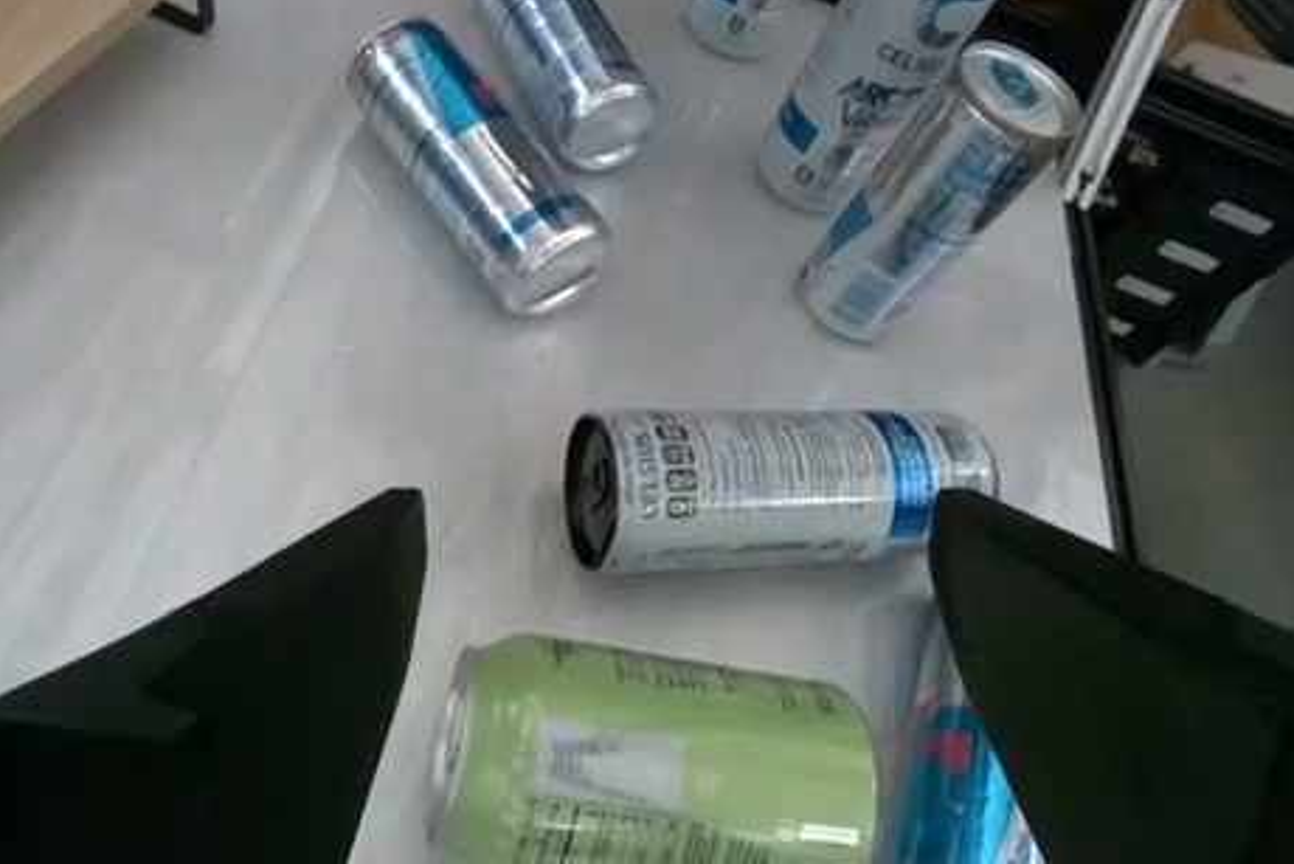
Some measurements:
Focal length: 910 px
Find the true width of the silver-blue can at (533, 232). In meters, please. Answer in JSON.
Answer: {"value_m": 0.049}
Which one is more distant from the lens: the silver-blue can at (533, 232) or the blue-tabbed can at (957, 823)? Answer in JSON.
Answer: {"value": "silver-blue can"}
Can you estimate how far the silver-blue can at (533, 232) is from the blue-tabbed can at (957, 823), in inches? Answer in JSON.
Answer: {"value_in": 10.0}
